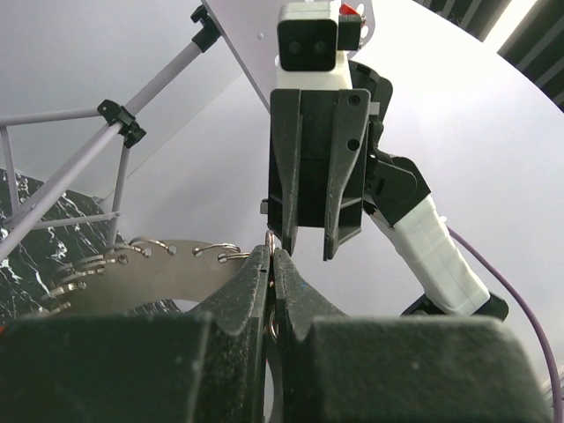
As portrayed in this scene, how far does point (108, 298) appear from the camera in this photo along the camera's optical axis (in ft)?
0.50

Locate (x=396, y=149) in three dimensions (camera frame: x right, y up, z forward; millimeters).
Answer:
(293, 158, 837)

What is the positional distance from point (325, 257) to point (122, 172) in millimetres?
458

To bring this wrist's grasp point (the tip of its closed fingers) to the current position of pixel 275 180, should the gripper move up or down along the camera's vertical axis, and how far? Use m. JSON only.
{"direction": "up", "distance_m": 0.043}

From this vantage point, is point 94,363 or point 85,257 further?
point 85,257

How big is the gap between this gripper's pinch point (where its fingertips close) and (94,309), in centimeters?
8.3

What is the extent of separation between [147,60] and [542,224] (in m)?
0.94

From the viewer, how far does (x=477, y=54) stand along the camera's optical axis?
2.772 ft

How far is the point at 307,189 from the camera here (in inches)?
10.19

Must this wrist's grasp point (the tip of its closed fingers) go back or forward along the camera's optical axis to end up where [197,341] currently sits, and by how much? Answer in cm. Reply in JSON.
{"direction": "back", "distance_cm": 11.7}

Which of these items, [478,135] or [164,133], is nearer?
[478,135]

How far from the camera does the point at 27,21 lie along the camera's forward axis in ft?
1.76

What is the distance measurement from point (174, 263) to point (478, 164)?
840mm

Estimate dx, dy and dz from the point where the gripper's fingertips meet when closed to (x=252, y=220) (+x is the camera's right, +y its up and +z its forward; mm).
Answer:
(-57, 2, 730)

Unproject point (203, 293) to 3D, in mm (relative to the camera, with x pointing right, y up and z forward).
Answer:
(-31, -34, 150)

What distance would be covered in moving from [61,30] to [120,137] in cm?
28.8

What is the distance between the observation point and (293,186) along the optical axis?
0.21 m

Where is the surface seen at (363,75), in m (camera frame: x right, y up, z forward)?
(0.081, 0.127, 0.315)

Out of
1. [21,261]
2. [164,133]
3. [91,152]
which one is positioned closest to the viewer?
[91,152]

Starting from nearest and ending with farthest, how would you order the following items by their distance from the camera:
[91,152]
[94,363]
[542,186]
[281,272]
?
1. [94,363]
2. [281,272]
3. [91,152]
4. [542,186]

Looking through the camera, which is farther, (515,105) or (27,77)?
(515,105)

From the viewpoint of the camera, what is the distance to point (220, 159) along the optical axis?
0.93 m

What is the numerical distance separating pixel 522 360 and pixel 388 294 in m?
0.82

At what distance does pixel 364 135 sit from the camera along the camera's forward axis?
0.802 feet

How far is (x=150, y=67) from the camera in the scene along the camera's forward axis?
753mm

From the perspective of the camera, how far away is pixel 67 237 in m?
0.67

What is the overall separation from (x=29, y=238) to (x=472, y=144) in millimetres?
932
